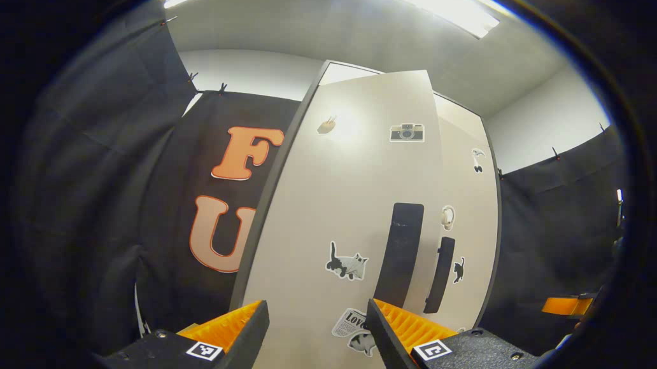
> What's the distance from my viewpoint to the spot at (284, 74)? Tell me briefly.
It's 1578 mm away.
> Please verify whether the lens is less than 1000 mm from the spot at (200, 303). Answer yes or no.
yes
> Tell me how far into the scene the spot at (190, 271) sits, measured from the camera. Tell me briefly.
613 mm.
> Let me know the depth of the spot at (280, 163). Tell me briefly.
Maybe 330 mm.
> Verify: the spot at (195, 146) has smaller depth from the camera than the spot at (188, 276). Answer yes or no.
no
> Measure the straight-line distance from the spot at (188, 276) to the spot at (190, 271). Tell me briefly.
They're about 26 mm apart.
